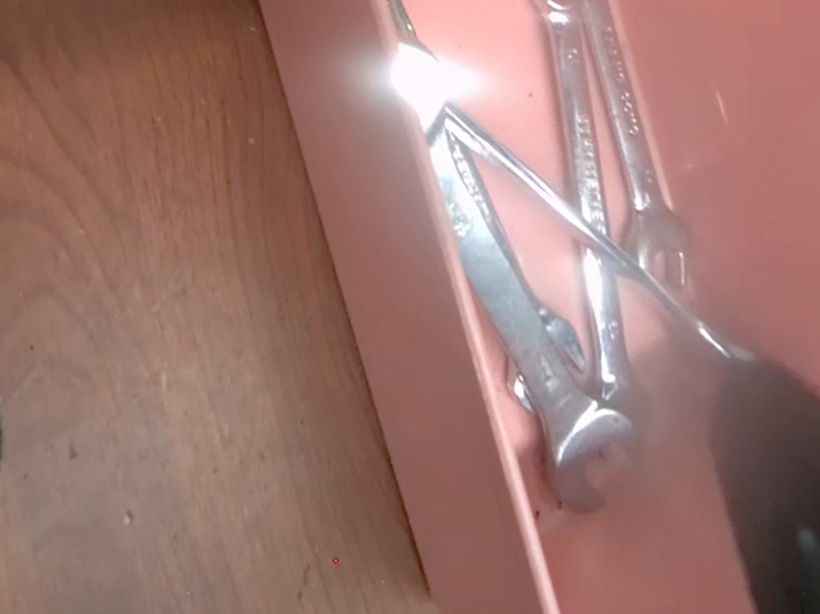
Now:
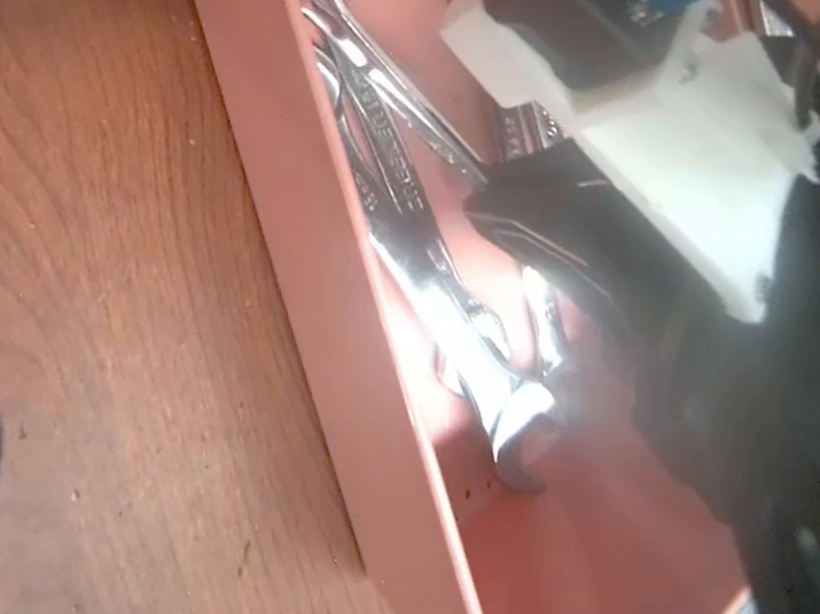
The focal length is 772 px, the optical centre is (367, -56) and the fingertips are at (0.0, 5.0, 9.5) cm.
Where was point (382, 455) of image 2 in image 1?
[452, 468]
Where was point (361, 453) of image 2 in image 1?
[427, 468]
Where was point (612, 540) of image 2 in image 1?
[686, 561]
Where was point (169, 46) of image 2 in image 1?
[227, 37]
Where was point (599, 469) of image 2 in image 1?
[670, 490]
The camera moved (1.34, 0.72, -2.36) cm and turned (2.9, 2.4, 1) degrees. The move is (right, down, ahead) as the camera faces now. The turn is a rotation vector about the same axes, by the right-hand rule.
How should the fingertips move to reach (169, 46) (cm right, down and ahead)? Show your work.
In image 1: (227, 37)
Lens distortion: small
Without the rotation = (227, 37) rotated by (-2.9, -2.4, -1) degrees = (194, 81)
Shift in y = 81 - 46 = 35 px
Pixels from centre = 81 - (-56) = 137 px
Depth = (focal length * move down - pixels from centre * move ahead) / shift = (772 * 0.72 - 137 * (-2.36)) / 35 = (555.84 - (-323.32)) / 35 = 879.16 / 35 = 25.1 cm
Right of the camera ≈ -6.4 cm
Down from the camera ≈ 3.1 cm
Offset = (right, down, depth) - fingertips = (-6.4, 3.1, 25.1) - (0.0, 5.0, 9.5) = (-6.4, -1.9, 15.6) cm
Between the fingers? no
